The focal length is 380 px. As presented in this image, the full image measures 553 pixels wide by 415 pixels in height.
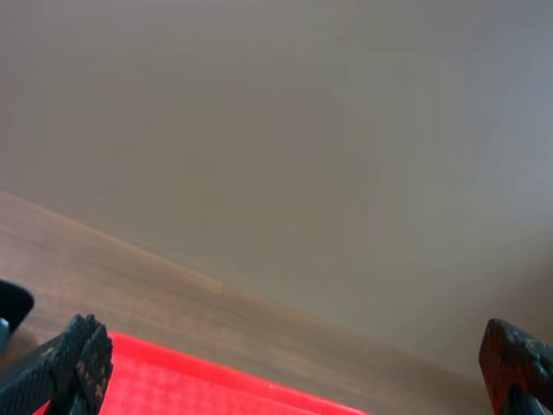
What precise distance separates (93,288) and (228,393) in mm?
208

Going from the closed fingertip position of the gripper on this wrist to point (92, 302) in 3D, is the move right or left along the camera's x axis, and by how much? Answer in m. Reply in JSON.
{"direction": "left", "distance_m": 0.219}

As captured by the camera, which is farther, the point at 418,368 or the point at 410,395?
the point at 418,368

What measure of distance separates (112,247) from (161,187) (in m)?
0.116

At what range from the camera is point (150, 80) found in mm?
532

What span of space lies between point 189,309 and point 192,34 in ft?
1.253

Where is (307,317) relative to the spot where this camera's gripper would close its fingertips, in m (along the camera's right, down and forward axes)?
(0.054, 0.170, 0.597)

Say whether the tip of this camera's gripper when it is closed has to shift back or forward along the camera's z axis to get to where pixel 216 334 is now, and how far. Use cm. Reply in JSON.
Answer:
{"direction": "forward", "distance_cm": 41.5}

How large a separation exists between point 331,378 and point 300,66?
466 mm

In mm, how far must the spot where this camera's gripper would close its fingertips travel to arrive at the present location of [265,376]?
430

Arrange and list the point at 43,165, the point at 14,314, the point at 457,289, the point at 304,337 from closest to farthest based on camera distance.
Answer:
the point at 14,314 → the point at 43,165 → the point at 304,337 → the point at 457,289

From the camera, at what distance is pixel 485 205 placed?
67.8 cm

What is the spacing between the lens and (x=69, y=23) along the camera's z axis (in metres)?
0.497

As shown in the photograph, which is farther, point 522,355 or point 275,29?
point 275,29

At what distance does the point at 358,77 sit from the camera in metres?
0.567

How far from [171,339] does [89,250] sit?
0.185 m

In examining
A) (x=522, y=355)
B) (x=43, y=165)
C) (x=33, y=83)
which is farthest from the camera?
(x=43, y=165)

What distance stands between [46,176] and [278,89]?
1.190 ft

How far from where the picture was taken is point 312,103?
572 mm

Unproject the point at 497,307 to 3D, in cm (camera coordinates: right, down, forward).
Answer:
(47.2, 21.3, 77.0)

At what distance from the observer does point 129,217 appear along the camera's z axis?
0.597 m

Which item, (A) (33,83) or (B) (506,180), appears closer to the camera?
(A) (33,83)

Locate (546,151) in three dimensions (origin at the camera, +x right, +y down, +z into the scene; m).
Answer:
(0.495, -0.102, 0.655)

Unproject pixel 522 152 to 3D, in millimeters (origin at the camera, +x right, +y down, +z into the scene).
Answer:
(445, -99, 650)

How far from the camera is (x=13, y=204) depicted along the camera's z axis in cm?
54.3

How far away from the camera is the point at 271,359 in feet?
1.714

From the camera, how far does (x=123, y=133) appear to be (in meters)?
0.553
